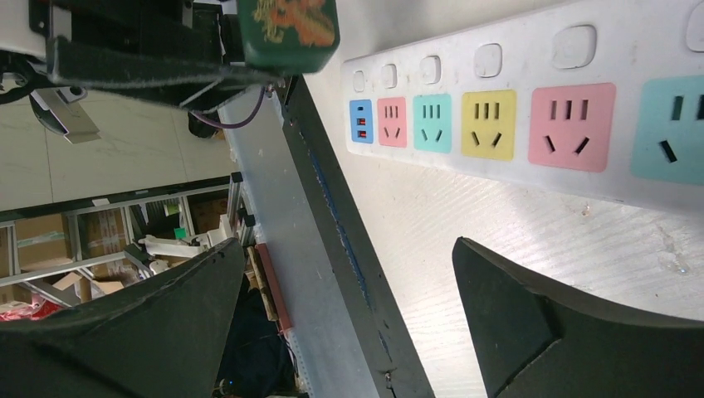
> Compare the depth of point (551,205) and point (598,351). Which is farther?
Point (551,205).
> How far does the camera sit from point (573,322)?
7.0 cm.
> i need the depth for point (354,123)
29.5 cm.
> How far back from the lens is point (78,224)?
256.7 cm.
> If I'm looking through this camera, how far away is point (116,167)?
263.3 cm.
